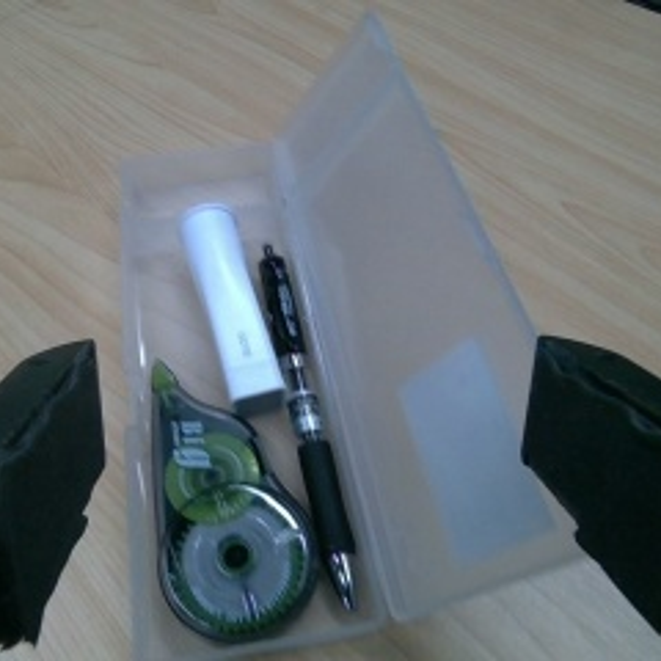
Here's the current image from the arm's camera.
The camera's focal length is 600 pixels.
I need the width of the white tube. In centimeters, please. A rough figure will do. Answer: around 2 cm
which is deeper the green tape roller or the white tube Answer: the white tube
how far away is the black pen from the camera in this shot
In centimeters, please. A rough figure will do. Answer: around 21 cm
